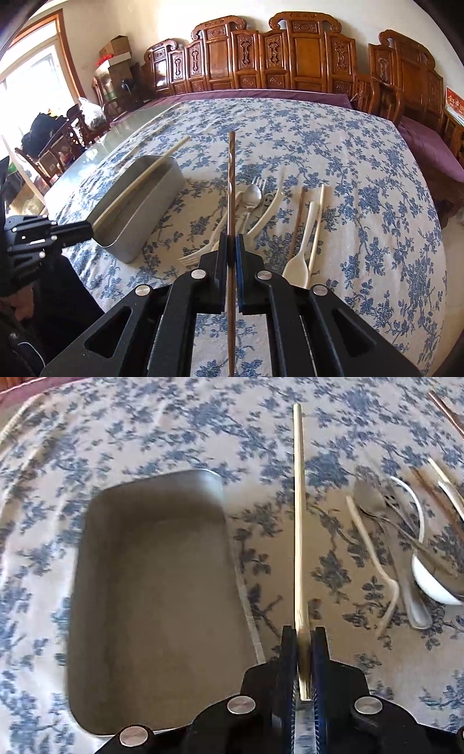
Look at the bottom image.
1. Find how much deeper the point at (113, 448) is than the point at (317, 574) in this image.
15.7 centimeters.
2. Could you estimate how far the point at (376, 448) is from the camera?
38.2 centimeters.
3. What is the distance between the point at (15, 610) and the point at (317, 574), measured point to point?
29.0 centimeters.
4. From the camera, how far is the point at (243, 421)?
44.3 centimeters.
